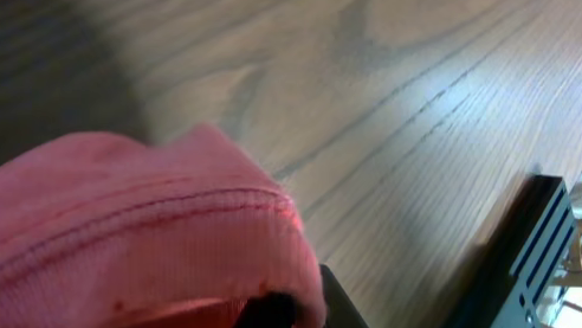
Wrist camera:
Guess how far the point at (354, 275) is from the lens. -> 21 cm
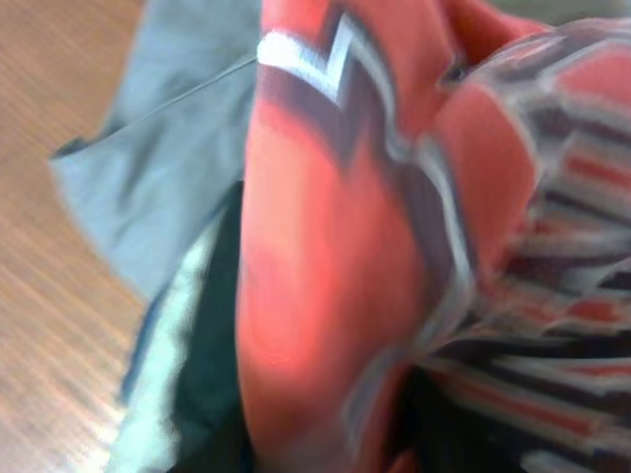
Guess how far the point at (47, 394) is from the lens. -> 22 cm
